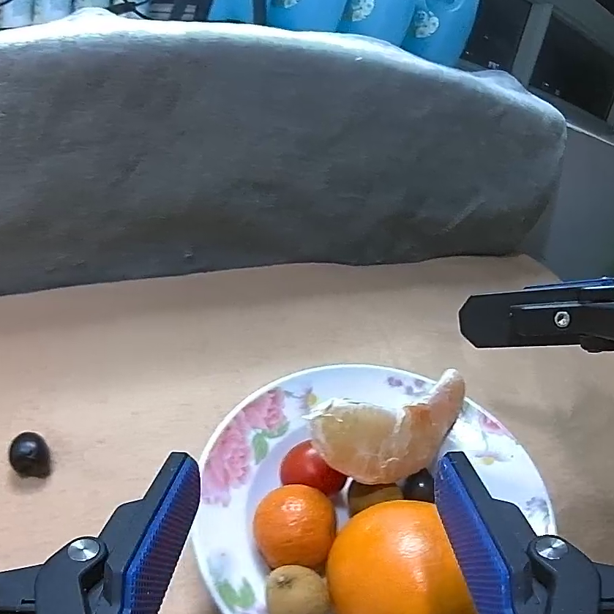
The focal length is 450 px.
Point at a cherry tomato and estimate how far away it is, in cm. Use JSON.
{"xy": [309, 468], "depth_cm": 20.7}
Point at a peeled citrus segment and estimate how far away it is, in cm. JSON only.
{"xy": [386, 428], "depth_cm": 19.6}
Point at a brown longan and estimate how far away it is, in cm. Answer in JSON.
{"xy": [298, 598], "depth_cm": 14.8}
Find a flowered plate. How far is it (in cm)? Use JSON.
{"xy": [210, 560], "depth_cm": 16.3}
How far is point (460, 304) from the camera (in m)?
0.386
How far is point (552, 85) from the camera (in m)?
1.245
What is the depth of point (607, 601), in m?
0.062
